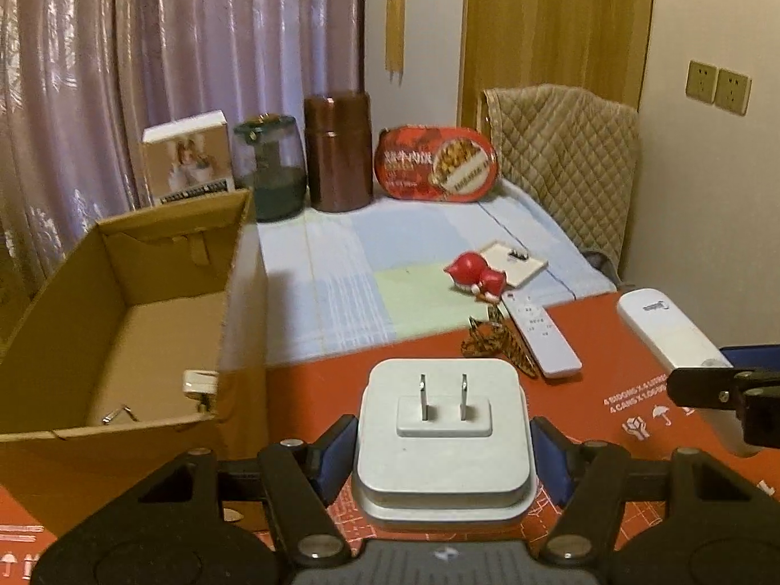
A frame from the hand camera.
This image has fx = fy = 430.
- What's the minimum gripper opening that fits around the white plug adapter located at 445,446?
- 2.1 inches.
